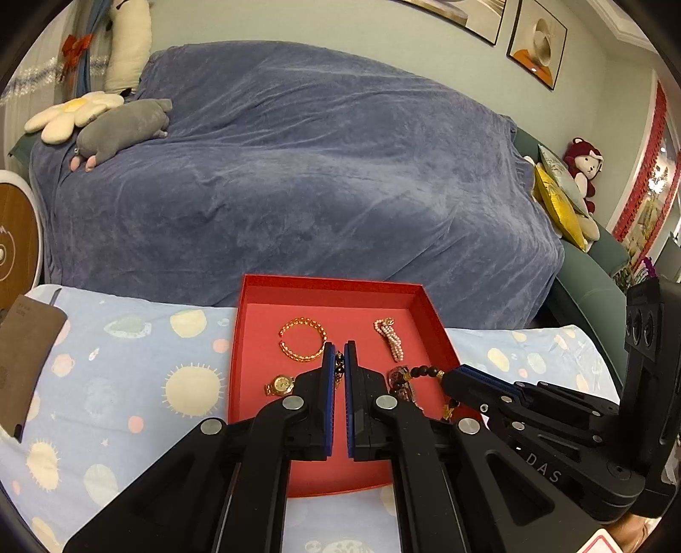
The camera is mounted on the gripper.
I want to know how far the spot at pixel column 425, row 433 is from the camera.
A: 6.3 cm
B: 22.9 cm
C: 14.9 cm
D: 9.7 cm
A: 6.3 cm
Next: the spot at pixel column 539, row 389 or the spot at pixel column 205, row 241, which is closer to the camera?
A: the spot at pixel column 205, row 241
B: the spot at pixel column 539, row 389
B: the spot at pixel column 539, row 389
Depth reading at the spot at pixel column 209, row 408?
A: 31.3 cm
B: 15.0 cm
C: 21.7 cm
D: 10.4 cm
C: 21.7 cm
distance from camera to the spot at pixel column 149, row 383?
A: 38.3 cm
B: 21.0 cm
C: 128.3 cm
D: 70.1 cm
B: 21.0 cm
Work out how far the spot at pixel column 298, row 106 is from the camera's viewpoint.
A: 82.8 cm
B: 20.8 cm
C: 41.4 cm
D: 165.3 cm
A: 82.8 cm
